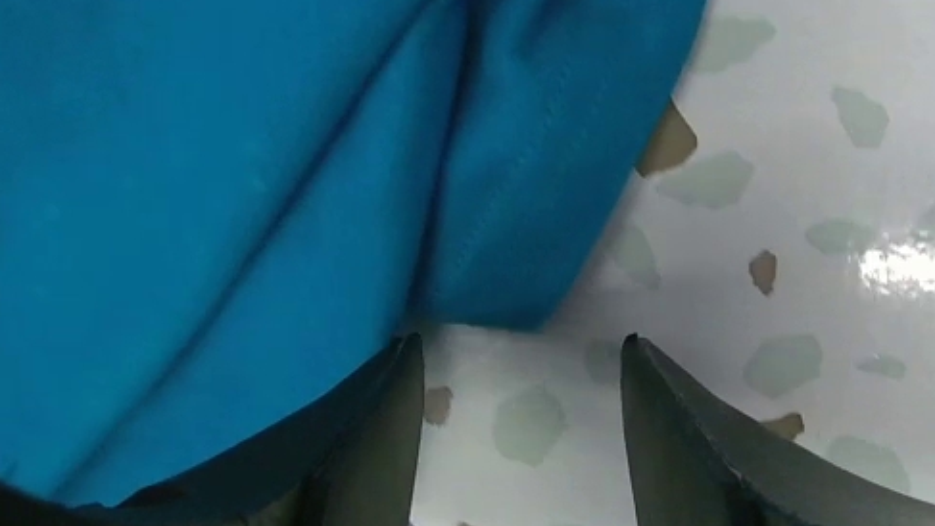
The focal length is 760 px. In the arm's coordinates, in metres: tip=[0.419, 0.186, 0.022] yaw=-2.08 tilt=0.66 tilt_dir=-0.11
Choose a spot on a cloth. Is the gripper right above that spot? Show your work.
Cloth: pixel (279, 77)
Spot straight below the gripper: (535, 339)
Gap right in the picture ~ -0.038 m
Gap up in the picture ~ 0.054 m
Picture right, in the arm's axes = (cos(yaw), sin(yaw)) = (cos(-2.08), sin(-2.08)) = (-0.487, -0.873)
Picture up, in the arm's axes = (-sin(yaw), cos(yaw)) = (0.873, -0.487)
Move = gap right * picture right + gap up * picture up = -0.038 * (-0.487, -0.873) + 0.054 * (0.873, -0.487) = (0.066, 0.007) m
New position = tip + move = (0.419, 0.186) + (0.066, 0.007) = (0.485, 0.193) m
Distance to move = sqrt(0.066**2 + 0.007**2) = 0.066 m
Lined up (within 0.02 m)? 0.066 >= 0.02, so no
